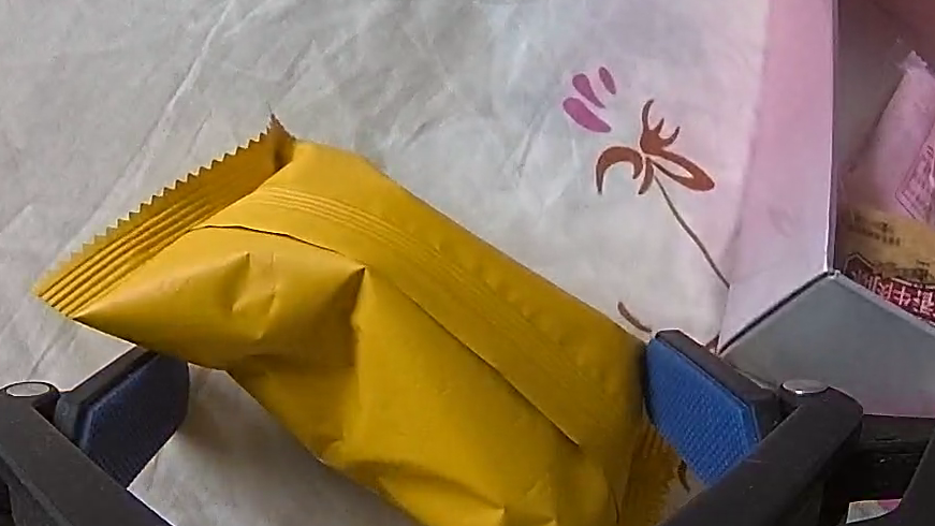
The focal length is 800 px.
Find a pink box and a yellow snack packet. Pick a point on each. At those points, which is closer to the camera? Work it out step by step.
Pink box: pixel (794, 97), depth ≈ 20.9 cm
Yellow snack packet: pixel (376, 333), depth ≈ 12.1 cm
Comparison: 12.1 < 20.9
Closer to the camera: yellow snack packet
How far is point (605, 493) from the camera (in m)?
0.121
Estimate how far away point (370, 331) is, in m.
0.121
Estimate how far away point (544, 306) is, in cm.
12.9
